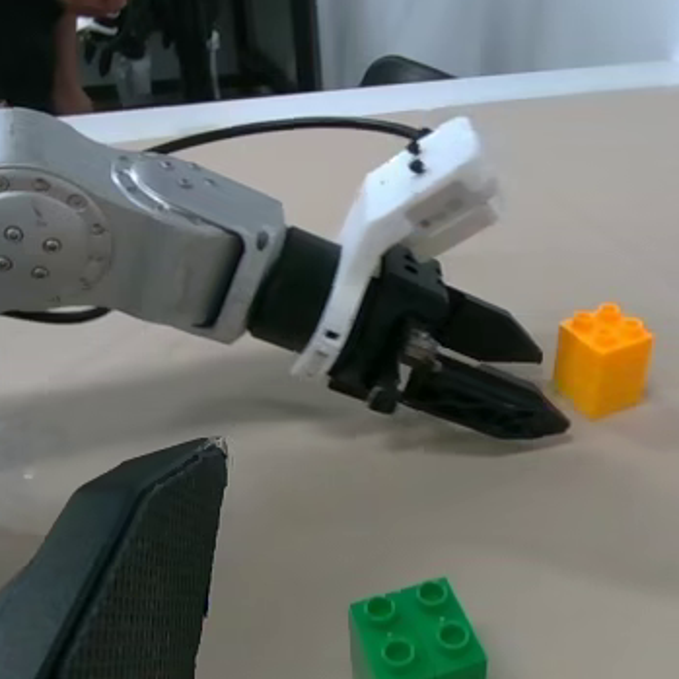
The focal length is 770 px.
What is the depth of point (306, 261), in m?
0.291
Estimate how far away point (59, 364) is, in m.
0.377
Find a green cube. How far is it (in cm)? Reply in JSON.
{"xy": [415, 652], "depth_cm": 19.8}
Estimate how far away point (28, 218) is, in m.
0.241
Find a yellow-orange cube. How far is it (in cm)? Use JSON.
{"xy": [602, 345], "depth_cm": 32.7}
